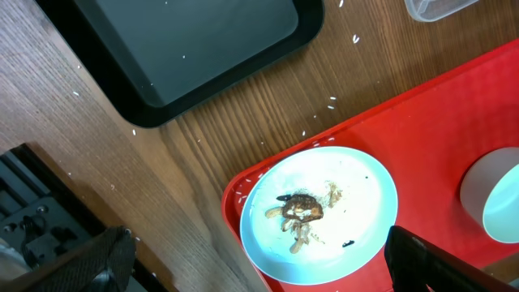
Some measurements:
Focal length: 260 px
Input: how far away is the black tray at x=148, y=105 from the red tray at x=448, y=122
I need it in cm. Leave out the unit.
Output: 33
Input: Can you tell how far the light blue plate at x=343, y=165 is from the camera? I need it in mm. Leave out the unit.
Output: 292
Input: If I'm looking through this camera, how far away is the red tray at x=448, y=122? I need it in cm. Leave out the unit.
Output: 30
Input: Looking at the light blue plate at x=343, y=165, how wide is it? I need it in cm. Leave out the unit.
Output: 18
